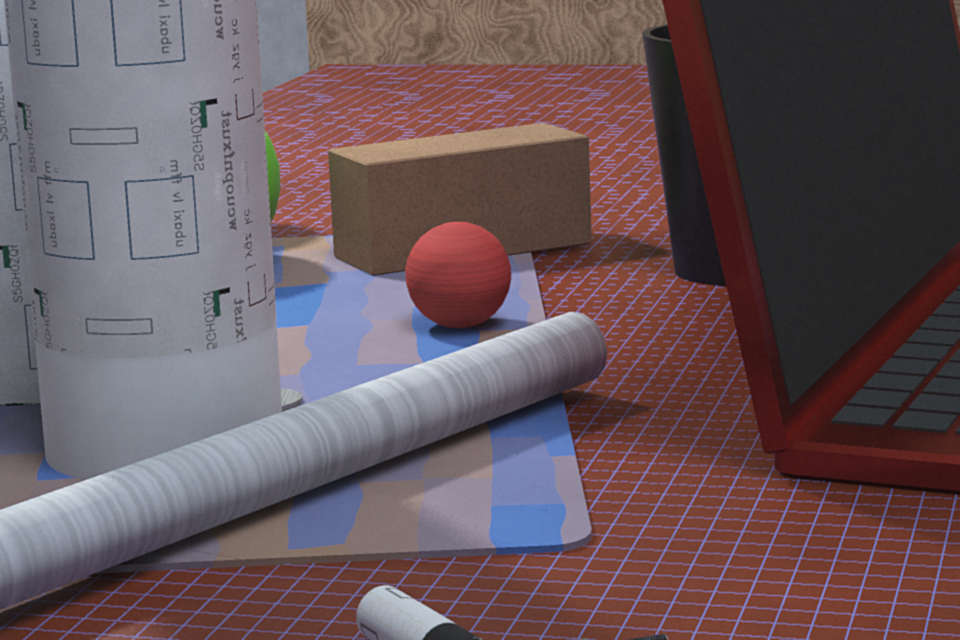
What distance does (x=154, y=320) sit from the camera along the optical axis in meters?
0.690

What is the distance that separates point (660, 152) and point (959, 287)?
0.141 metres

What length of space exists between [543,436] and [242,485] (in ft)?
0.393

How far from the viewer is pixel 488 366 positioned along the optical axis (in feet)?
2.410

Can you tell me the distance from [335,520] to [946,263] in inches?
12.34

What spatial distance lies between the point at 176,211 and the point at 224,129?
2.9cm

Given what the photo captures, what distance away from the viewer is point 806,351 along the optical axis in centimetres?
71.2

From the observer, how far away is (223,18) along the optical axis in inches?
26.84

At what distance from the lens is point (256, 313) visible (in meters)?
0.710

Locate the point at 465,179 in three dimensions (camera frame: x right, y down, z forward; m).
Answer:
(-0.006, -0.059, 0.963)

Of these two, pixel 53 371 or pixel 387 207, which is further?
pixel 387 207

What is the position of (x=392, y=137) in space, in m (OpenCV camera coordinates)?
(-0.049, -0.102, 1.284)

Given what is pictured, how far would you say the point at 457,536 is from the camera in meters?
0.646

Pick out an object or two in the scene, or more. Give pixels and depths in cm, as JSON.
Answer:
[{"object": "ball", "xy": [458, 275], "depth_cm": 84.5}]

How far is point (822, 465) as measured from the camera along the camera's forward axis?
0.683m

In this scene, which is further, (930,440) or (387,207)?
(387,207)

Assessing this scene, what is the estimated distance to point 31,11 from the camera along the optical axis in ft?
2.215
